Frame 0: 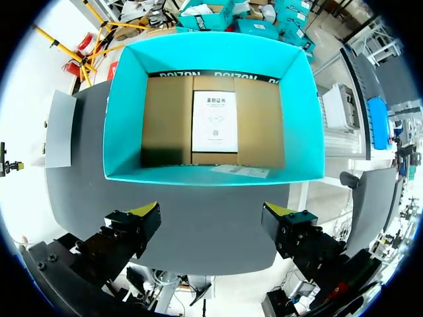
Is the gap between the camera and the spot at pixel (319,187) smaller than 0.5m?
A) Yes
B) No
B) No
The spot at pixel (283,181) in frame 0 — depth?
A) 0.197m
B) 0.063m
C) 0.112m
A) 0.197m
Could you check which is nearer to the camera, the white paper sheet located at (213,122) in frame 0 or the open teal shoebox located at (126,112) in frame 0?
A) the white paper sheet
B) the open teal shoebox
B) the open teal shoebox
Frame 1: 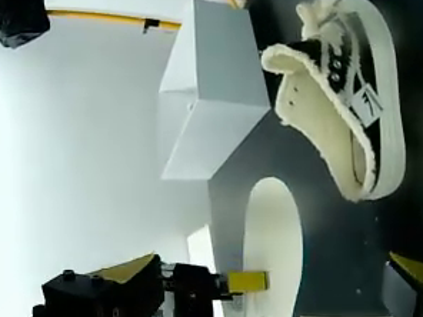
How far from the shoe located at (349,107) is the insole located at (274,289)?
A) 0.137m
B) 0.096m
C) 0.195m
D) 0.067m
C) 0.195m
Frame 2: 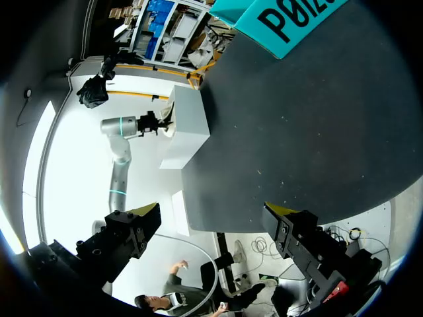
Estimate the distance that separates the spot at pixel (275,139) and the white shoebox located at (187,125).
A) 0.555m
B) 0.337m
B) 0.337m
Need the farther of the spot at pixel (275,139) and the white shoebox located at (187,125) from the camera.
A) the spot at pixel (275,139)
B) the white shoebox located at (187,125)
B) the white shoebox located at (187,125)
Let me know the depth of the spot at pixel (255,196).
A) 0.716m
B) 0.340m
B) 0.340m
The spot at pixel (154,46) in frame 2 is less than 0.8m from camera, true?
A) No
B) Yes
A) No
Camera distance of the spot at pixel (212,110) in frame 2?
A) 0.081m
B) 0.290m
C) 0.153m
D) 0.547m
D) 0.547m
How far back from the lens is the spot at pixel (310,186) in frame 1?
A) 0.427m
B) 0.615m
A) 0.427m
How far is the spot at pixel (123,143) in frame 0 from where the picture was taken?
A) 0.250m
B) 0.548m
A) 0.250m
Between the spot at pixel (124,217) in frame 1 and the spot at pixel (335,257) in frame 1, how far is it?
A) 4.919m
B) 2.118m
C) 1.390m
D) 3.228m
C) 1.390m
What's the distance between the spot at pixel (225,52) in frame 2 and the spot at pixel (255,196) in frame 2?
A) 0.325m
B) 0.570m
B) 0.570m
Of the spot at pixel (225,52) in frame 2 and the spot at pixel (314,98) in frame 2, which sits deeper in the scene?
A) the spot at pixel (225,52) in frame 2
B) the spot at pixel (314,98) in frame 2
A) the spot at pixel (225,52) in frame 2
